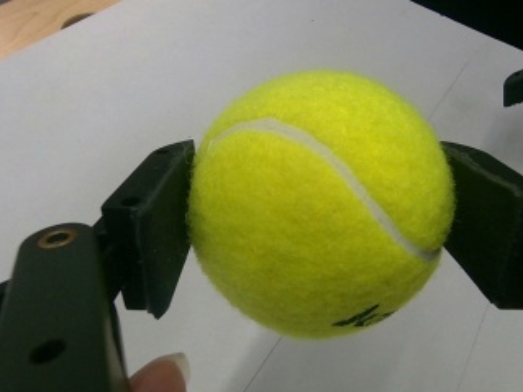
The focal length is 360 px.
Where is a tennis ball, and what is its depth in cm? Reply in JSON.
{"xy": [322, 197], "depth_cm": 7.6}
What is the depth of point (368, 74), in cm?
32.2
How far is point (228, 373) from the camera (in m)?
0.177
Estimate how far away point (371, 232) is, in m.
0.078
